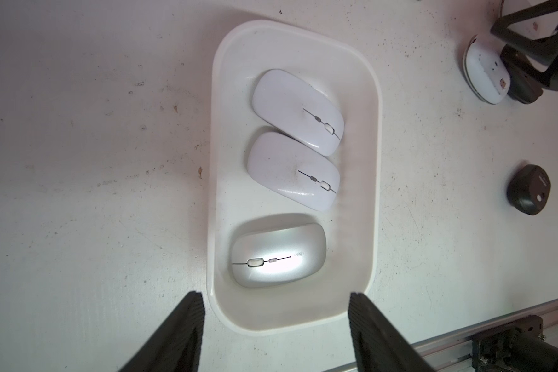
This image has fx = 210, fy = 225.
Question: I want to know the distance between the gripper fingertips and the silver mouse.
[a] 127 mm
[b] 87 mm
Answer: a

